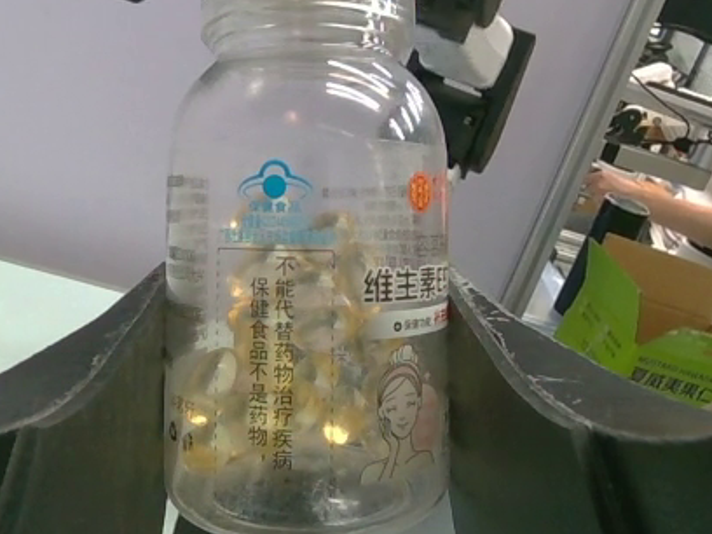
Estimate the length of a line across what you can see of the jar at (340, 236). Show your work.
Physical size ≈ 4.8 cm
Endpoints: (168, 236), (445, 236)
Size in pixels = 445 - 168 = 277 px
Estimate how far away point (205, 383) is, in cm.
10.8
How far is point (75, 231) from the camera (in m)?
0.888
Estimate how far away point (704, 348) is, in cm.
79.4
